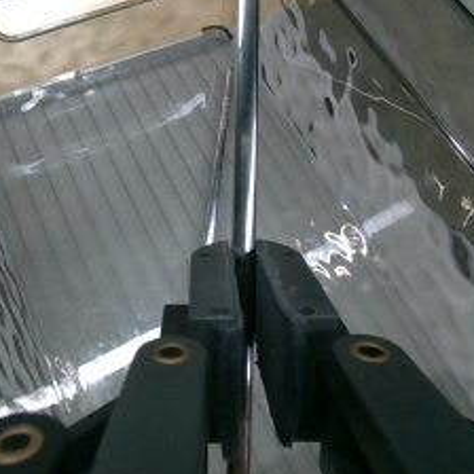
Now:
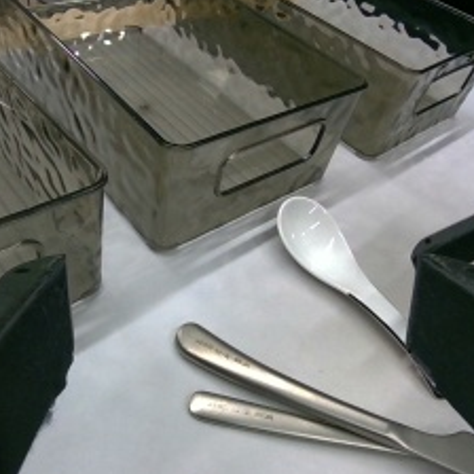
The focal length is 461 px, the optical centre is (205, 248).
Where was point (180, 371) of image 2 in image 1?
out of view
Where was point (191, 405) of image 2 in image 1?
out of view
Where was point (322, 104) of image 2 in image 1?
out of view
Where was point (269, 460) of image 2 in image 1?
out of view
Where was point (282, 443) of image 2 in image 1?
out of view
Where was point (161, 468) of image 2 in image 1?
out of view
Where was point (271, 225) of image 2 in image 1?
out of view
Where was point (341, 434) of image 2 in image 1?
out of view
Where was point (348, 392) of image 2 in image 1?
out of view
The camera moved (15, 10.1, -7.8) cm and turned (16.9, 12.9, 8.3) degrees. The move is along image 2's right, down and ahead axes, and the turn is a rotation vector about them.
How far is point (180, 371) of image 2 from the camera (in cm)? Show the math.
Match in image 1: out of view, so can't triangulate
Estimated depth ≈ 22.1 cm
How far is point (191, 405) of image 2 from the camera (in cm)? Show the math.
Match in image 1: out of view, so can't triangulate
Estimated depth ≈ 20.9 cm
